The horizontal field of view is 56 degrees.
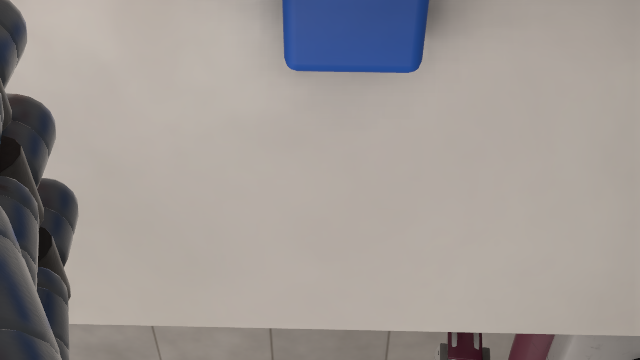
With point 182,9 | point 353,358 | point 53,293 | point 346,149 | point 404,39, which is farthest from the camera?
point 353,358

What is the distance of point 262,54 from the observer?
9.72 inches

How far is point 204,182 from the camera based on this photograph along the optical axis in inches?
11.34

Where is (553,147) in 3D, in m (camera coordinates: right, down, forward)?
(0.104, -0.015, 0.271)

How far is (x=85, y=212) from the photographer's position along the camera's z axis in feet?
0.99

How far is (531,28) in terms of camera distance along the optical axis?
0.24m

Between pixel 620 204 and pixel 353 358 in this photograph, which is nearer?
pixel 620 204

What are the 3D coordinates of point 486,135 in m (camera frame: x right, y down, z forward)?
(0.074, -0.020, 0.268)

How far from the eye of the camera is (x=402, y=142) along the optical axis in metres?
0.27

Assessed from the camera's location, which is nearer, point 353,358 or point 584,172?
point 584,172

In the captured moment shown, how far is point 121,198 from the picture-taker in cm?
29.5

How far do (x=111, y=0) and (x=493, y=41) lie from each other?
150 mm

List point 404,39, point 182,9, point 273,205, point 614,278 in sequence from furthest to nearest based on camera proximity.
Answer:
point 614,278
point 273,205
point 182,9
point 404,39

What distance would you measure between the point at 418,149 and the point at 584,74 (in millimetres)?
75

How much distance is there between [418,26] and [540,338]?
67.0 cm

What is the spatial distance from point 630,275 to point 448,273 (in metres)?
0.10

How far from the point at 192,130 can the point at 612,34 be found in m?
0.18

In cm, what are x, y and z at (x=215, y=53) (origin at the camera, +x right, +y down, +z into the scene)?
(-4.3, -5.1, 24.7)

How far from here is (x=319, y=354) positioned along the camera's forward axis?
159.9cm

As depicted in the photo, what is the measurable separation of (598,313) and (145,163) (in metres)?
0.26

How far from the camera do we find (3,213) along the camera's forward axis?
0.242ft

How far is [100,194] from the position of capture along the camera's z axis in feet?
0.96

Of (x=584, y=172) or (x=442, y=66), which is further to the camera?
(x=584, y=172)
